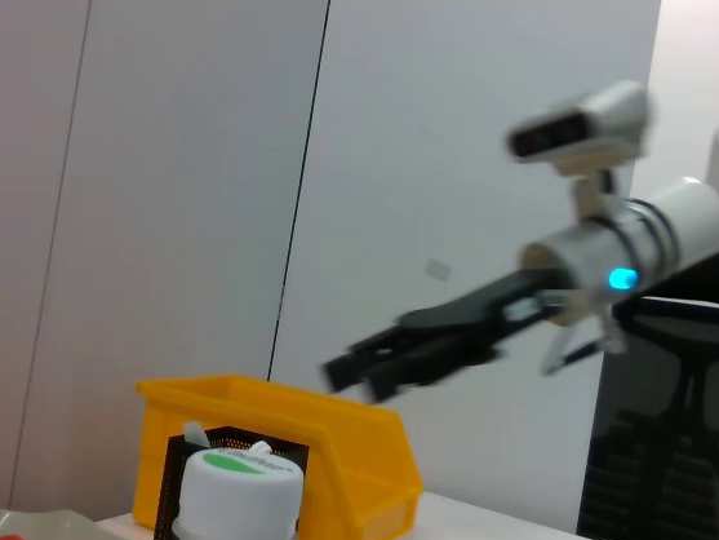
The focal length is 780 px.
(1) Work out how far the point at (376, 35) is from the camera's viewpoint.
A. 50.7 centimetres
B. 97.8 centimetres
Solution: B
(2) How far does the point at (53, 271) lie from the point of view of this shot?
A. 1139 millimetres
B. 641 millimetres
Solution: B
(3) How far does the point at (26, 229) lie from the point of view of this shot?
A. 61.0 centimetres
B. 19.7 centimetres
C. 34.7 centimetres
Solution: A
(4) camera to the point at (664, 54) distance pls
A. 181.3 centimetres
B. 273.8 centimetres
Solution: A
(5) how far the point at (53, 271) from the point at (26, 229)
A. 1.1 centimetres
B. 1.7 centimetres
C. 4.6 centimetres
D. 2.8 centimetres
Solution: C
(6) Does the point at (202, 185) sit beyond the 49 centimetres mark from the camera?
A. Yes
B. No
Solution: A
